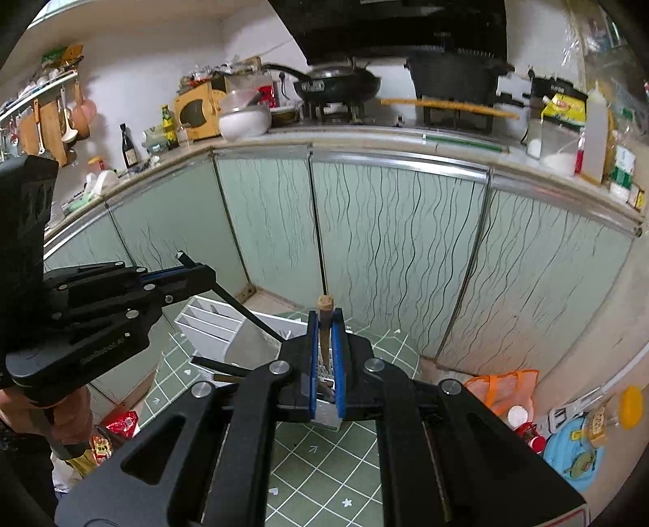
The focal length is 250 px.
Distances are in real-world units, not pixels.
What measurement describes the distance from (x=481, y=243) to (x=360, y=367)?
52.7 centimetres

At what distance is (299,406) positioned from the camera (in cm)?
6.6

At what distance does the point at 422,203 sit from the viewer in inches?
20.66

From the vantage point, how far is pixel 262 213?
2.808ft

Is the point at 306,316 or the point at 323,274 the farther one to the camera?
the point at 323,274

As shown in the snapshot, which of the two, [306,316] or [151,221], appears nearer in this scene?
[306,316]

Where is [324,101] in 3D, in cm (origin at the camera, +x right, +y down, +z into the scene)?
(0.9, -54.0, 72.6)

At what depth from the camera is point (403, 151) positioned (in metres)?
0.482

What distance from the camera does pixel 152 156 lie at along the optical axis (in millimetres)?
989

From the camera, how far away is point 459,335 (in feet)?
2.101

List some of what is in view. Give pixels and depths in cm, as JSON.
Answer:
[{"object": "white organizer", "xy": [211, 320], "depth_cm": 30.6}, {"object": "wooden chopstick", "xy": [325, 324], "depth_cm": 11.9}]

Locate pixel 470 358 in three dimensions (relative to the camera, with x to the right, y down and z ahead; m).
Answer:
(0.482, 0.320, 0.658)

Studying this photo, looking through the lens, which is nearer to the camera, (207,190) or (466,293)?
(466,293)

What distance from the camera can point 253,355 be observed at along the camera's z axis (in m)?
0.316

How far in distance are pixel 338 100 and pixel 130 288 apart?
2.734 ft

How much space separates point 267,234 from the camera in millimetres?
910

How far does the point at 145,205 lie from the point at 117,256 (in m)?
0.196

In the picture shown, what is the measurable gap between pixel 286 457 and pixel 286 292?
2.623ft
